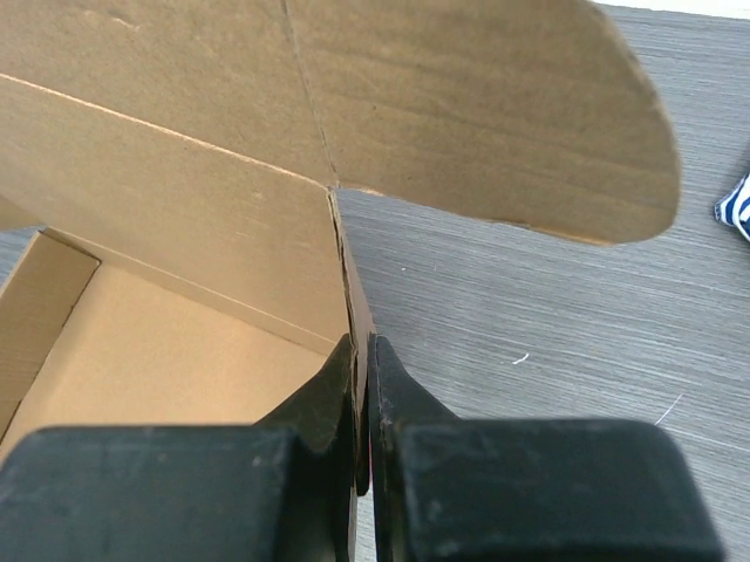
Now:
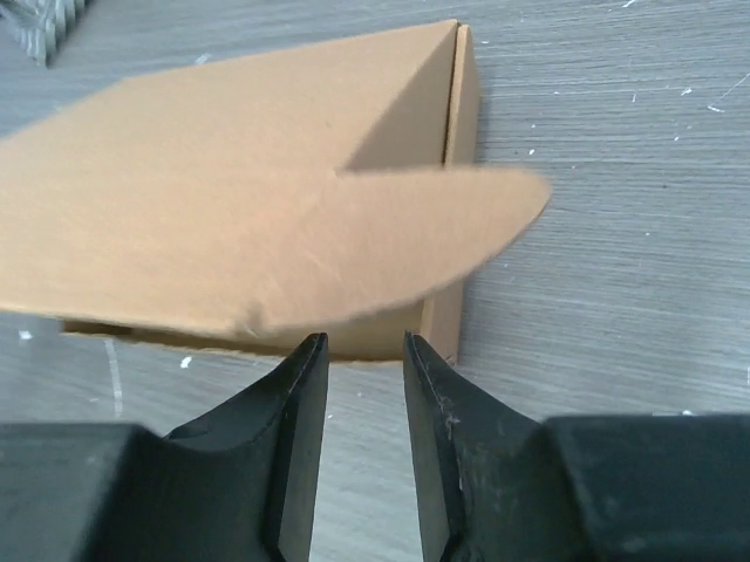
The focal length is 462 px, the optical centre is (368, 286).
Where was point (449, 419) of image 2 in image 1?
on the gripper
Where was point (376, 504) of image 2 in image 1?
out of view
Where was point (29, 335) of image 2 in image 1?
out of view
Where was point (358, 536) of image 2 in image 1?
out of view
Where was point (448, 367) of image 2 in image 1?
on the gripper
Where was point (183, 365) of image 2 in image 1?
out of view
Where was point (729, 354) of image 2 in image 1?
out of view
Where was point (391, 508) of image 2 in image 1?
out of view
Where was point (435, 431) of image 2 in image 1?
on the gripper
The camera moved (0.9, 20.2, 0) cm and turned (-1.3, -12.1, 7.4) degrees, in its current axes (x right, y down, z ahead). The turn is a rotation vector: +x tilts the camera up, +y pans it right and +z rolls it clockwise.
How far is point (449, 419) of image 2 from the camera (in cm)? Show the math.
Same point in image 1: it moves with the camera, so can't triangulate
Depth ~ 7.8 cm
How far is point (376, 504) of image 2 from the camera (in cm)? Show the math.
Same point in image 1: out of view, so can't triangulate
Depth ~ 26.2 cm
